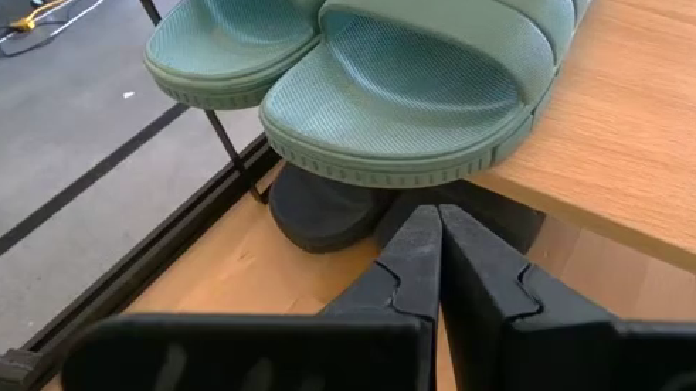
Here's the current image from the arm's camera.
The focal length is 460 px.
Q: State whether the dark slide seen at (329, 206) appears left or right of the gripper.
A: left
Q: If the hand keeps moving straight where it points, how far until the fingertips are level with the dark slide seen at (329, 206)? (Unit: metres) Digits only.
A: 0.195
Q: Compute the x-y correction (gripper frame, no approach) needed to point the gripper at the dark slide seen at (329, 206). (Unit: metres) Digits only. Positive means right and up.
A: [-0.058, -0.096]
